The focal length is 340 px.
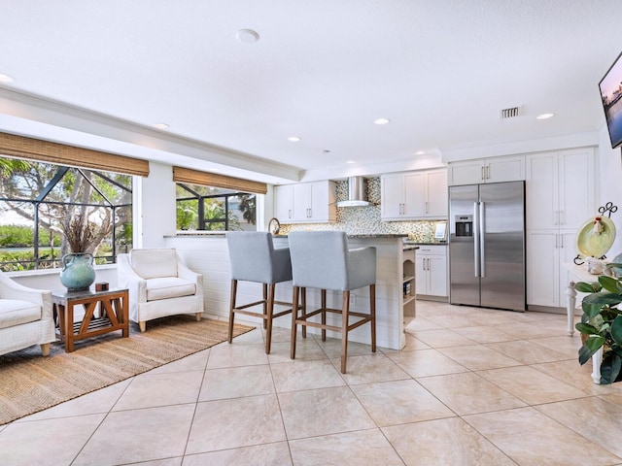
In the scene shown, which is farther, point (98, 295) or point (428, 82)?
point (98, 295)

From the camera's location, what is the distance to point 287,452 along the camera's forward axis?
1555 millimetres

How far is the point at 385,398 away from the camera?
6.72 feet

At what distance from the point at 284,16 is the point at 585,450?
261cm

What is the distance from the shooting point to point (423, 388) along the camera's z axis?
217 cm

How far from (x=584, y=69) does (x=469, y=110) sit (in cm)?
91

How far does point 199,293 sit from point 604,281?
3.52m

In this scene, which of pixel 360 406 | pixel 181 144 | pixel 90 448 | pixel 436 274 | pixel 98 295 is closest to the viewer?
pixel 90 448

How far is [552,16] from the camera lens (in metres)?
1.83

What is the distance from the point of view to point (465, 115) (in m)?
3.34

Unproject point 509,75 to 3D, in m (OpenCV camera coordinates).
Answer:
(1.48, -1.18, 2.50)

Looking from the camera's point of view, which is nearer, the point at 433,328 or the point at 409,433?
the point at 409,433

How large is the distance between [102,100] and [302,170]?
371 centimetres

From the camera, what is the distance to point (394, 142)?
430 cm

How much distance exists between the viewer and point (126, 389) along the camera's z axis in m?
2.19

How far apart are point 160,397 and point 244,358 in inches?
28.8

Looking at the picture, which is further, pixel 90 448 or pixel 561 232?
pixel 561 232

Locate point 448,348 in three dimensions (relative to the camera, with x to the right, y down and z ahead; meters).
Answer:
(1.20, 1.00, 2.92)

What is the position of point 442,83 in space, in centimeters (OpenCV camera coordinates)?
(103, -117, 263)

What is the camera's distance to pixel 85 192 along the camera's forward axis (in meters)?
4.06

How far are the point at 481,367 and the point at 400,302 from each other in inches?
29.6

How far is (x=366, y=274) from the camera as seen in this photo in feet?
8.84

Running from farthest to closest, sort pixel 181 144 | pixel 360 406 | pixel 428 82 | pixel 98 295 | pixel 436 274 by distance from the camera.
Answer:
pixel 436 274 > pixel 181 144 > pixel 98 295 > pixel 428 82 > pixel 360 406
